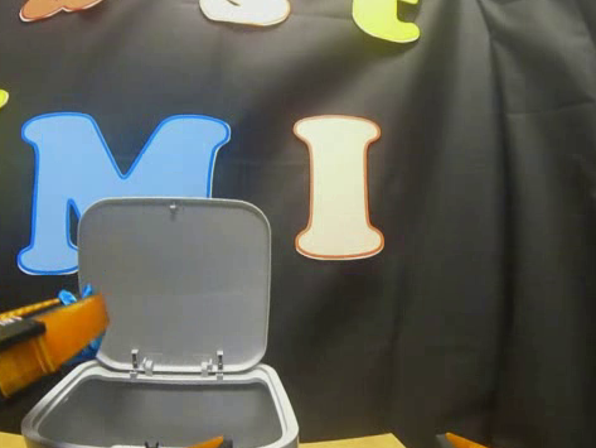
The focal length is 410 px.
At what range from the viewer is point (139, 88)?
2.111ft

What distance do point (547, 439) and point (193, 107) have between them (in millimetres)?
999

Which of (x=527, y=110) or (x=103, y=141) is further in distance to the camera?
(x=527, y=110)

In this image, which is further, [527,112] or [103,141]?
[527,112]

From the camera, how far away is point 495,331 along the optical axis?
726 millimetres

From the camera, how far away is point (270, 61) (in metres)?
0.703

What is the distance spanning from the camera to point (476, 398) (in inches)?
28.33

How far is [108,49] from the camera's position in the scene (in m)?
0.637

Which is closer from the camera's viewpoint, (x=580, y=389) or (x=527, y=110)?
(x=580, y=389)

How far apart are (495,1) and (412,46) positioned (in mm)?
320

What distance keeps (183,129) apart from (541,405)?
0.903 metres

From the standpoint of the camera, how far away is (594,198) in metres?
0.595

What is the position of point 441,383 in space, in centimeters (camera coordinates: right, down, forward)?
(28.8, 35.9, 71.1)

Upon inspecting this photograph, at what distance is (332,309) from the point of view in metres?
0.690

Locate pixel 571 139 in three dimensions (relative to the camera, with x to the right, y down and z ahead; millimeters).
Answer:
(523, -210, 638)

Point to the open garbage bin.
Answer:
(158, 438)

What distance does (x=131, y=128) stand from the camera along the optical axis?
0.634 m

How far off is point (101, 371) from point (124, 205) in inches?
7.76

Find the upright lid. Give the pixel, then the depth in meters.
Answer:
[174,282], 0.390 meters
